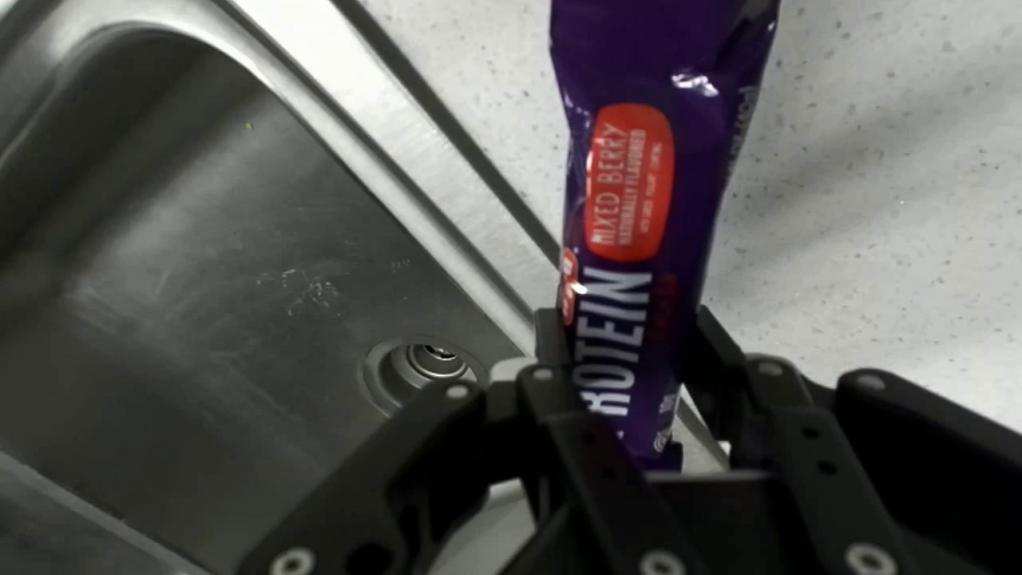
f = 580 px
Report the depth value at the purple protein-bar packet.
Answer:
Around 113 millimetres
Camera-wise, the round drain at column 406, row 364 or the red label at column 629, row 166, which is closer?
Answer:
The red label
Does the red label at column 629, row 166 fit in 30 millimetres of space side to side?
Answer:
Yes
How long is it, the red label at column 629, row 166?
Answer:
Around 35 millimetres
